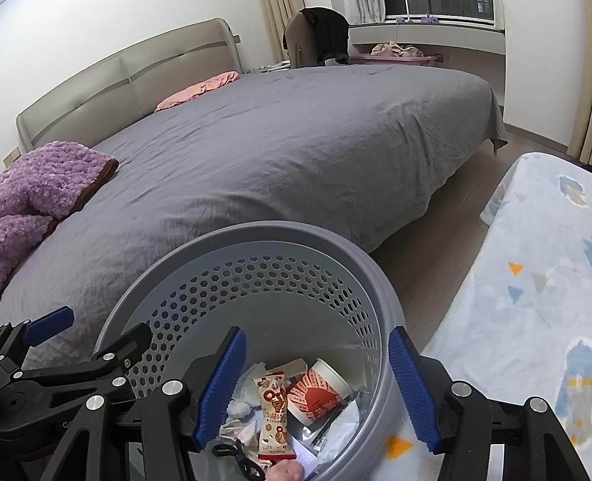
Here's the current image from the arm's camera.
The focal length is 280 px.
Prompt: What's the distance from my viewpoint to point x=464, y=50, in metres?
Response: 1.65 meters

Prompt: Distance between point x=244, y=37 and point x=464, y=50 please
Use metres.
Response: 2.02 meters

Prompt: How far does point x=137, y=329 sit from point x=328, y=28, in metres?
Response: 2.12 meters

Prompt: Would point x=451, y=190 be more than 1.4 meters from the camera in this shot?
Response: nope

